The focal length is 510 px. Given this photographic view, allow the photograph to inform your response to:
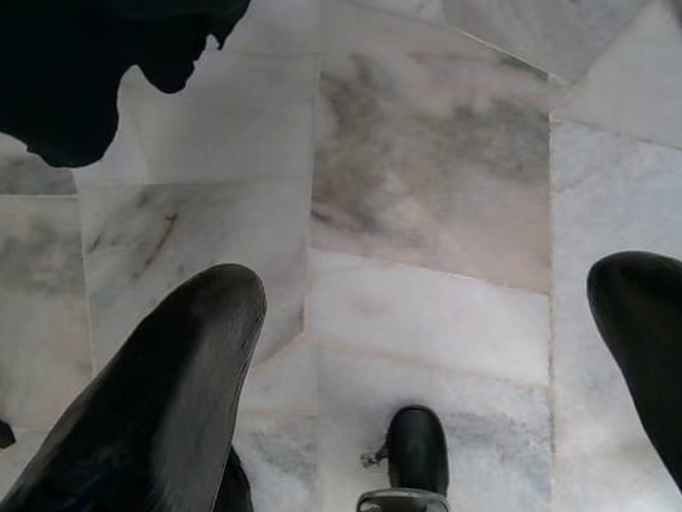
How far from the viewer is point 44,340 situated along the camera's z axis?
2.358ft

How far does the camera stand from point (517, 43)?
2.228 ft

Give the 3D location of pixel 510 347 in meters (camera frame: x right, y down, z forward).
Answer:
(0.210, 0.115, 0.624)

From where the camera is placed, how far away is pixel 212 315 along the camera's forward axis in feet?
0.254

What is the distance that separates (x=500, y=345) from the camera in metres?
0.626

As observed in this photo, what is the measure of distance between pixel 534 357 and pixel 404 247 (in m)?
0.211

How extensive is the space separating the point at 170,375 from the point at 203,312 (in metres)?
0.014

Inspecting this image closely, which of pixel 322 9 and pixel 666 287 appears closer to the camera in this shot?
pixel 666 287

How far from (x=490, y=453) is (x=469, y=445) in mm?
25

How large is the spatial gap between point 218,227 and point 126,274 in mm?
148

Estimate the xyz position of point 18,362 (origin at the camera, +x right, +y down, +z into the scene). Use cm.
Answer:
(-45.9, 15.2, 72.0)

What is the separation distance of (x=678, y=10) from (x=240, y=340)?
79.8 cm

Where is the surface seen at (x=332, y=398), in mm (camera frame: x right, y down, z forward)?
(-10, 182, 645)

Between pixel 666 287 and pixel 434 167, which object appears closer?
pixel 666 287

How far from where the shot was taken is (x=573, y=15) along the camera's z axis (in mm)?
674

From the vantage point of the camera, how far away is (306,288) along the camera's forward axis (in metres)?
0.671

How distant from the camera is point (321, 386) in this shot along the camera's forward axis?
0.649m

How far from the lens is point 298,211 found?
687 mm

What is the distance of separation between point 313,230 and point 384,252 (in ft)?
0.323

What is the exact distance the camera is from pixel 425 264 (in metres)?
0.654
